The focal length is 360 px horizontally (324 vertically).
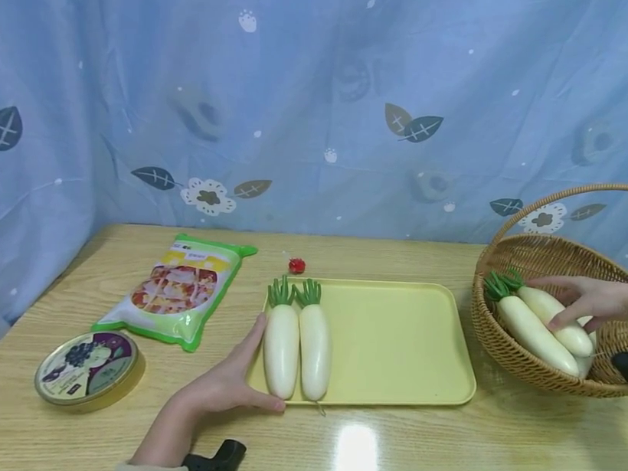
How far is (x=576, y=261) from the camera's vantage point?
525 millimetres

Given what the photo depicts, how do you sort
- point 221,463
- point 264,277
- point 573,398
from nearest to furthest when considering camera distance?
point 221,463
point 573,398
point 264,277

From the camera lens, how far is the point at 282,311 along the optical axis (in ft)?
1.725

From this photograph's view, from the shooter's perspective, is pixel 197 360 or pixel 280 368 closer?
pixel 280 368

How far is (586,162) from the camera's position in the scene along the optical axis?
53.1cm

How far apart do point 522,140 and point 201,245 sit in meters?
0.555

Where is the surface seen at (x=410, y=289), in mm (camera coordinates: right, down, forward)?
(163, 101, 589)

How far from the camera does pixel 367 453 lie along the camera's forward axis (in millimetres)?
411

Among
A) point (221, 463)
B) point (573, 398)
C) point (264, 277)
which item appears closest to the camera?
point (221, 463)

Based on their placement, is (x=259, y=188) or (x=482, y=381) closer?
(x=482, y=381)

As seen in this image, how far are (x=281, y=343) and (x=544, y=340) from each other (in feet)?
1.097

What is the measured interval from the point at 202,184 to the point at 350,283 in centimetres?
31.2

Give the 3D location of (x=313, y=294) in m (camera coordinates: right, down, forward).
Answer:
(0.002, 0.099, 0.554)

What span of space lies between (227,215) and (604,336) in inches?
26.18

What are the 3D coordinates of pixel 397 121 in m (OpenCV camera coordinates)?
(0.123, -0.187, 0.512)

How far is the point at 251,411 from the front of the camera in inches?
18.28

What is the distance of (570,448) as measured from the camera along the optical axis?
0.392 m

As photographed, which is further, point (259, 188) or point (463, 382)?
point (259, 188)

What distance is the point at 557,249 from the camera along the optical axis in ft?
1.766

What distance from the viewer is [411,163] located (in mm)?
569

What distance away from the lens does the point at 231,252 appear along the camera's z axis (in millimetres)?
634

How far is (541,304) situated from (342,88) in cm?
43.2

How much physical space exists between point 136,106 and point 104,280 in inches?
11.82
